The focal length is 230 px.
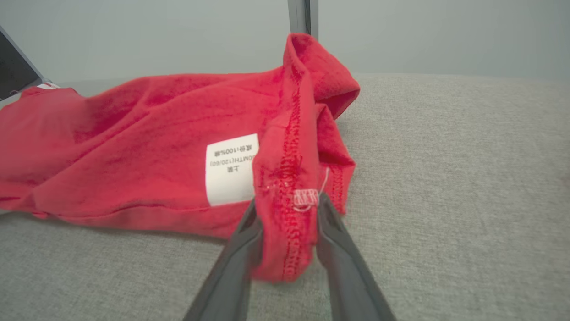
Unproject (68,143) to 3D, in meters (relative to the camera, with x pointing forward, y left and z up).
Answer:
(0.135, 0.132, 0.011)

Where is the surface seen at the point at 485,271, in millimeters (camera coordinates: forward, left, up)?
(103, -99, -54)

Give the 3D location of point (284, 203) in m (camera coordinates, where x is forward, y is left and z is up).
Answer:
(0.084, 0.000, -0.016)

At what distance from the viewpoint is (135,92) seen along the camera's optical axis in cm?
13.0

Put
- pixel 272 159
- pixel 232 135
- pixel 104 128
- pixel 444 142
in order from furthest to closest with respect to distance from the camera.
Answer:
pixel 444 142 → pixel 104 128 → pixel 232 135 → pixel 272 159

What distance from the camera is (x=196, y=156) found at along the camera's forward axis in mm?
113

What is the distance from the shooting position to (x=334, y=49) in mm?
566

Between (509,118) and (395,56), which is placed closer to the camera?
(509,118)

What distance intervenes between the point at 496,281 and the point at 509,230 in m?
0.03

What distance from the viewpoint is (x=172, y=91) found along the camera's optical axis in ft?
0.43

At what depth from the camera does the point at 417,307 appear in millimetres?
96

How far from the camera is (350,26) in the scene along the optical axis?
1.726 ft

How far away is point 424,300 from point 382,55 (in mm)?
569

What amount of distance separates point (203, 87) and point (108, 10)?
0.77m

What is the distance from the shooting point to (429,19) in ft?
1.57

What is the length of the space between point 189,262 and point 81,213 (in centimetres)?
6.6

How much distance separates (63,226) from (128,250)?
0.06 meters

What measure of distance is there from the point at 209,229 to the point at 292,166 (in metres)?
0.06

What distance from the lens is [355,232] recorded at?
125mm

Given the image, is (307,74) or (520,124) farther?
(520,124)

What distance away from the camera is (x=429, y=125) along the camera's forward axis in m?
0.19

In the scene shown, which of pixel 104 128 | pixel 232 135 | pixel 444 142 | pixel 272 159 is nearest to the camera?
pixel 272 159

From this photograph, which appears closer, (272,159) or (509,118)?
(272,159)
